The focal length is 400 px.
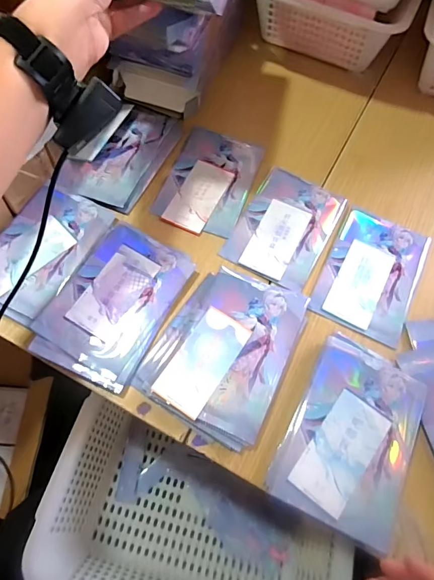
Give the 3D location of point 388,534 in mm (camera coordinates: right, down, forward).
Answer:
(169, 241, 395)

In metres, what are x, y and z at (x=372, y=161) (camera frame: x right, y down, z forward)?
(0.236, -0.195, 0.606)

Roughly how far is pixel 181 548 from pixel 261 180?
0.514 m

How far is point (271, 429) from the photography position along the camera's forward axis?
44.8 centimetres

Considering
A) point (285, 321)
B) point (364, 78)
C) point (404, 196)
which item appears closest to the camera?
point (285, 321)

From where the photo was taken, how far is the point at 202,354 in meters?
0.459

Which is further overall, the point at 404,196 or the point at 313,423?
the point at 404,196

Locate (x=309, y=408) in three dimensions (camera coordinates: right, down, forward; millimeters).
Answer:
(100, 128, 434)

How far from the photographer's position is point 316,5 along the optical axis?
616mm

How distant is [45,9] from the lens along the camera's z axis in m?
0.329

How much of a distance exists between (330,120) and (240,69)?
0.176 metres

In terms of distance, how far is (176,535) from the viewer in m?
0.532

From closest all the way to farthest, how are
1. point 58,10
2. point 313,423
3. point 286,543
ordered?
point 58,10 < point 313,423 < point 286,543

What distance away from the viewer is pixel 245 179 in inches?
23.00

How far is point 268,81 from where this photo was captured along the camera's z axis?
668mm

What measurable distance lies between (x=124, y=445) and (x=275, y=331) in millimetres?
286

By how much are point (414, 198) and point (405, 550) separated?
447 mm

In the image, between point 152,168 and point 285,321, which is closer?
point 285,321

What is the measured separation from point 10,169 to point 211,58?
14.94 inches

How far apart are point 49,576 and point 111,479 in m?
0.141

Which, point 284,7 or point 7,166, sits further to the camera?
point 284,7

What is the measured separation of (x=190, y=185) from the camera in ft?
1.879

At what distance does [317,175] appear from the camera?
23.34 inches
